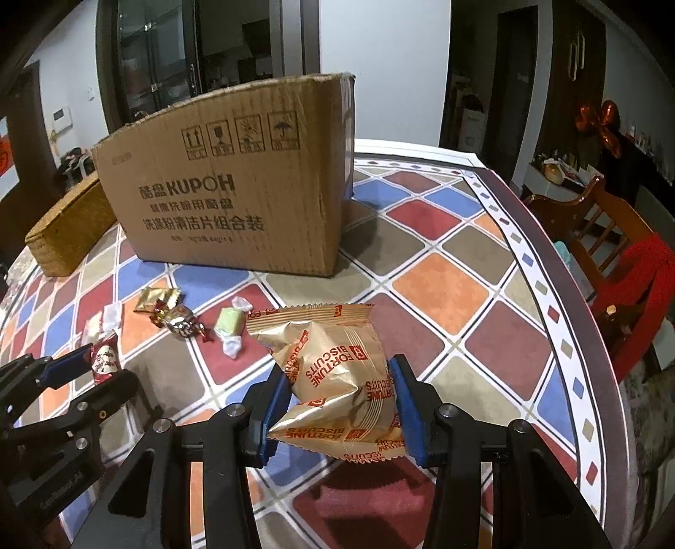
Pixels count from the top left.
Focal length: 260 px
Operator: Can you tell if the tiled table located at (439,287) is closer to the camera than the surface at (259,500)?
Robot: Nope
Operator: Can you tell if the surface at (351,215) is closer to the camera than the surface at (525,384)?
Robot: Nope
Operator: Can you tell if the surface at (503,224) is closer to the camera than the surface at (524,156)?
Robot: Yep
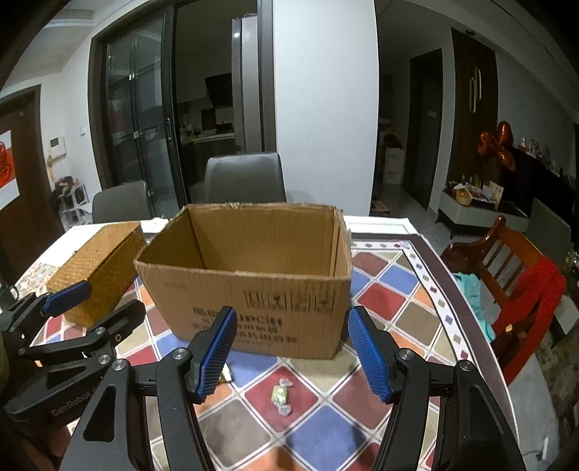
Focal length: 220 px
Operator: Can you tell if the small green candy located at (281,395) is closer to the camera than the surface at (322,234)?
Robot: Yep
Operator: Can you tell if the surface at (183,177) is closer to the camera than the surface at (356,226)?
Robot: Nope
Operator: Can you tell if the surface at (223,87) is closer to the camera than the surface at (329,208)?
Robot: Nope
